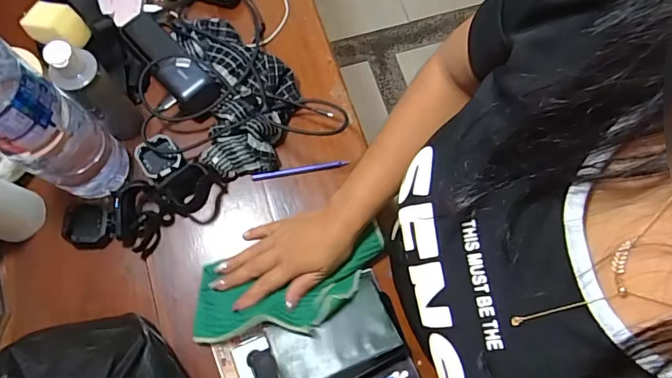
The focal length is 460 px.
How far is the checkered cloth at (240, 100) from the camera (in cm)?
62.3
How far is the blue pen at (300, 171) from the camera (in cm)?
61.7
